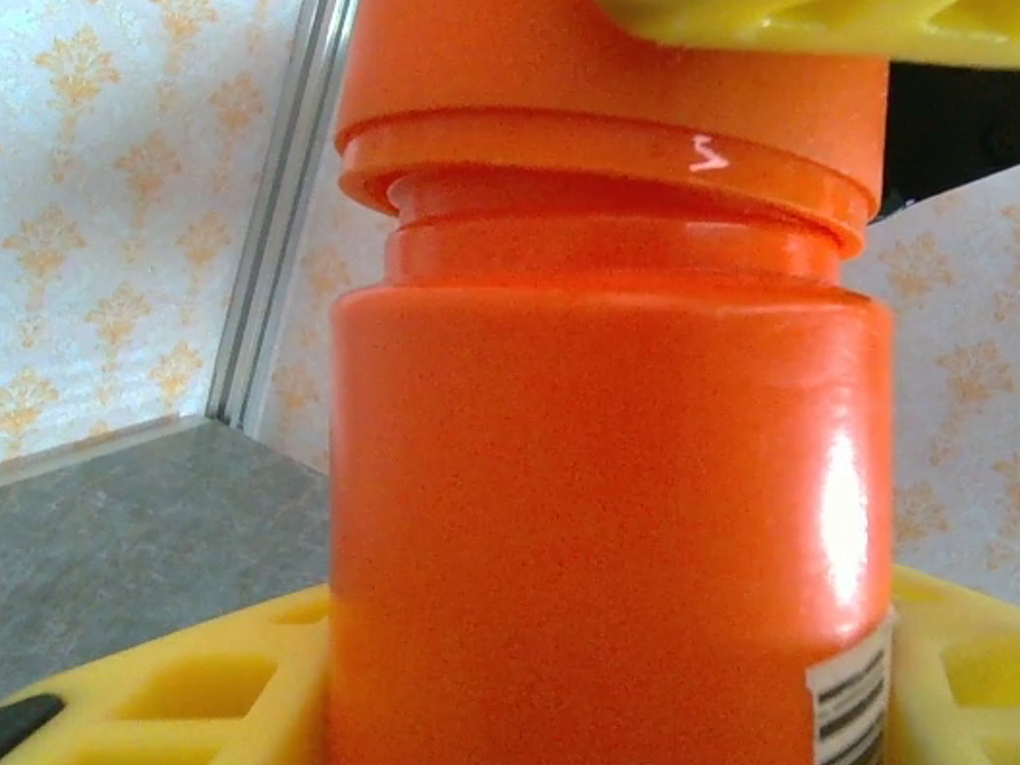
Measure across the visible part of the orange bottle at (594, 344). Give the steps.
Real size: about 4.3 cm
Edge pixels: (336, 340), (887, 350)
Size in the image = sqrt((887 - 336)^2 + (350 - 340)^2) = 551 px
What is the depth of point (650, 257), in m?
0.056
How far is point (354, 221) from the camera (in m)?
0.714
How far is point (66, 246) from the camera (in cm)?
54.9
